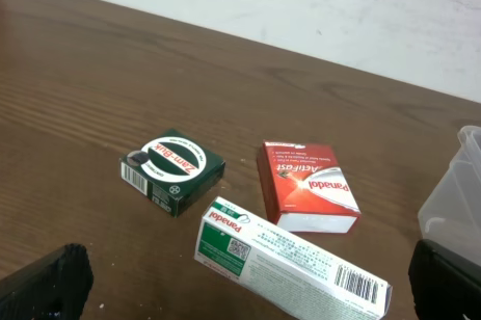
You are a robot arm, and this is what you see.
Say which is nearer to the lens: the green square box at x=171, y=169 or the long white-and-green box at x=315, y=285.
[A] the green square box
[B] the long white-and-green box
B
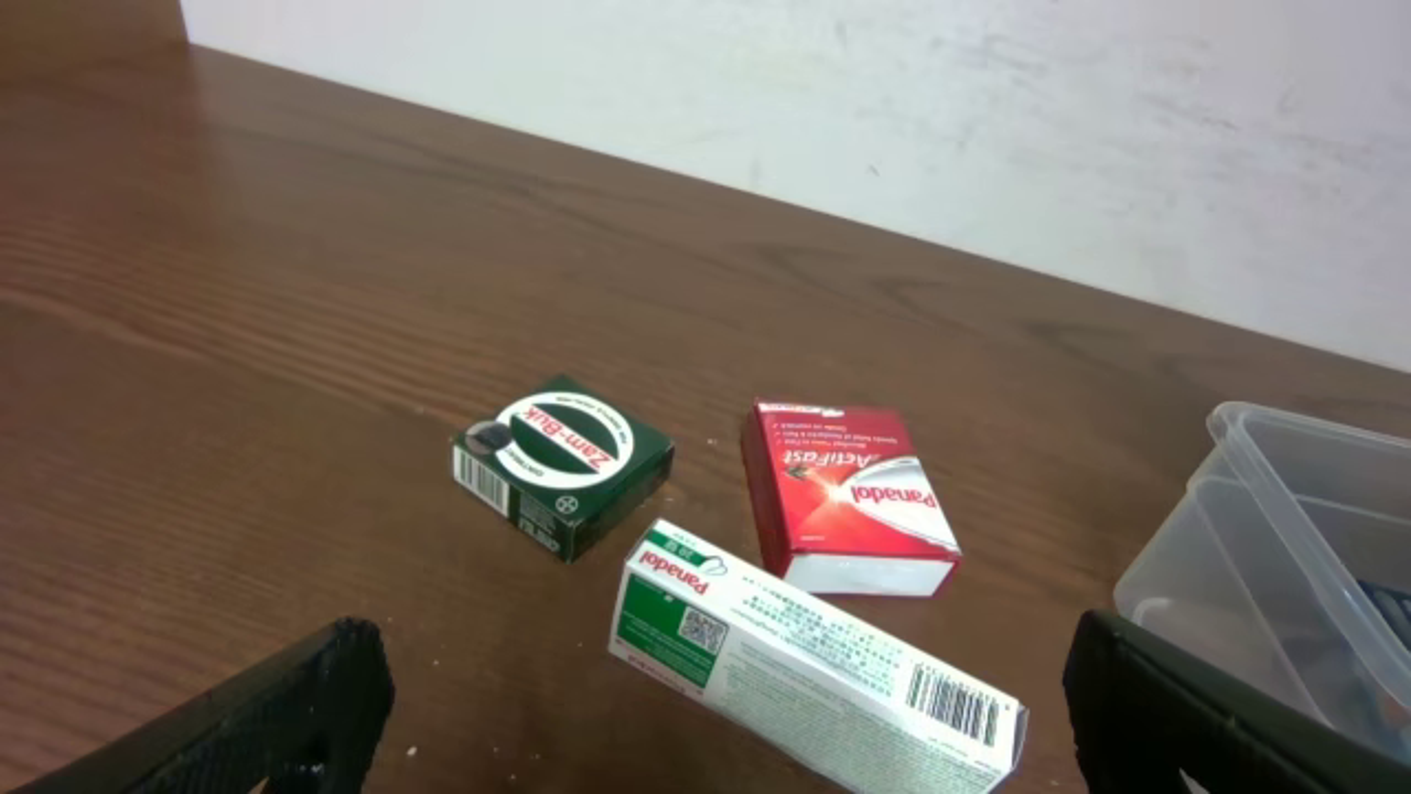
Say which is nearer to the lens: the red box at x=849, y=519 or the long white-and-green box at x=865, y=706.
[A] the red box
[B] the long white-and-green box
B
